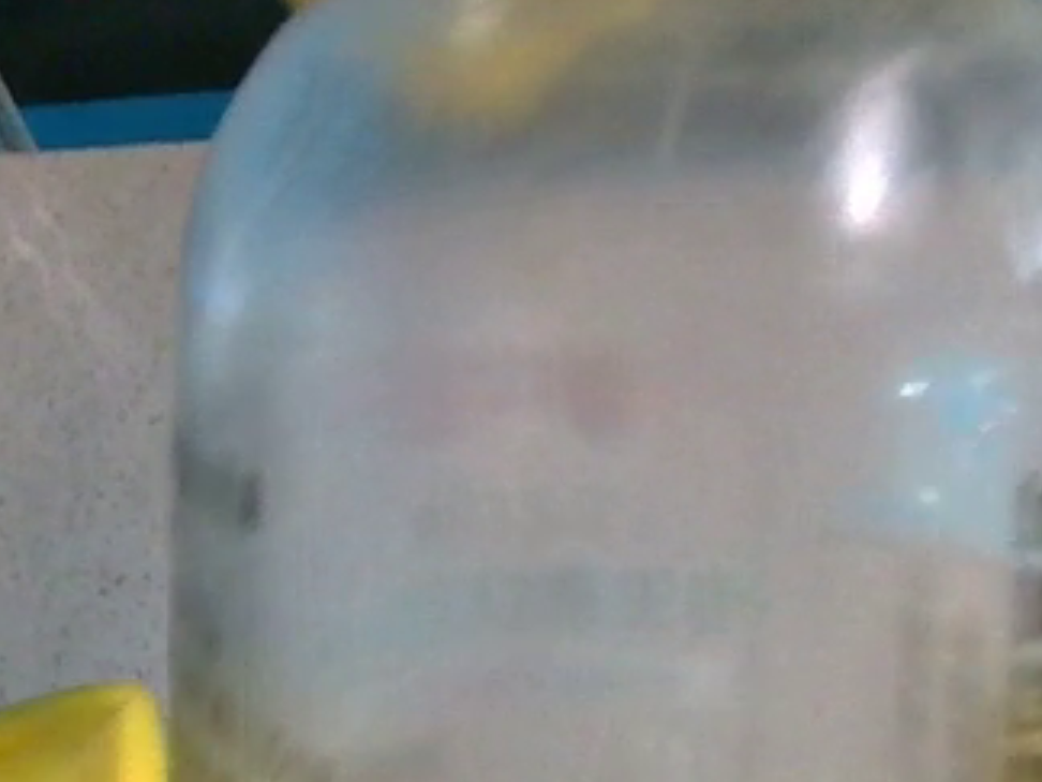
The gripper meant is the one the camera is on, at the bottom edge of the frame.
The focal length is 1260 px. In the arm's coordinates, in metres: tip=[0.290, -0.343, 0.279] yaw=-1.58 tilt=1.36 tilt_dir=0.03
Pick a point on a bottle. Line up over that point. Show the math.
Bottle: at (722, 313)
Spot straight below the gripper: below the image
Gap right in the image ~ 0.015 m
Gap up in the image ~ -0.018 m, ignoring height (the point only appears above the landing spot because of the viewpoint)
Image right, in the arm's axes = (cos(yaw), sin(yaw)) = (cos(-1.58), sin(-1.58)) = (-0.009, -1.000)
Image up, in the arm's axes = (-sin(yaw), cos(yaw)) = (1.000, -0.009)
Move = gap right * image right + gap up * image up = 0.015 * (-0.009, -1.000) + (-0.018) * (1.000, -0.009) = (-0.018, -0.015) m
Goal = tip + move = (0.290, -0.343) + (-0.018, -0.015) = (0.272, -0.358) m
Length of the move = sqrt((-0.018)**2 + (-0.015)**2) = 0.023 m
Lined up before the move (within 0.02 m)? 0.023 >= 0.02, so no
